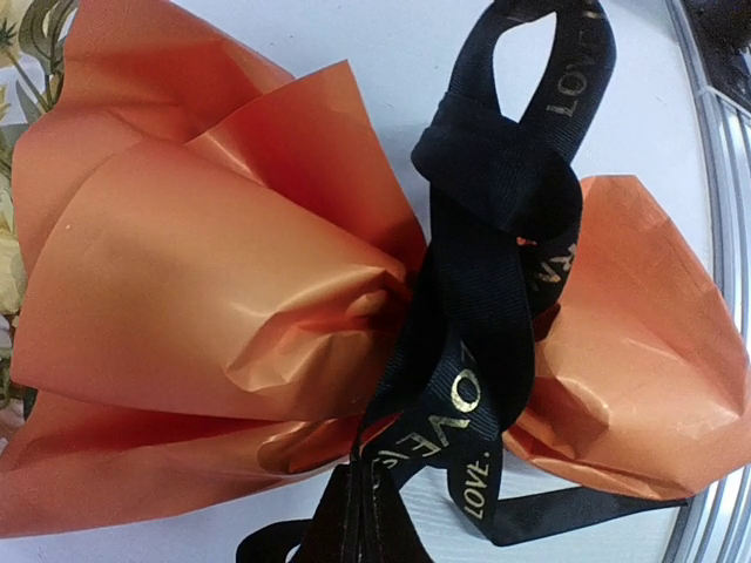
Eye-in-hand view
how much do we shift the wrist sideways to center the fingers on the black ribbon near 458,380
2.2 cm to the right to line up with the black ribbon near 458,380.
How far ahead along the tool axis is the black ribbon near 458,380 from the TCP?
1.0 cm.
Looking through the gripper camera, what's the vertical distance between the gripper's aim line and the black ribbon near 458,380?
Offset is 2.4 cm up.
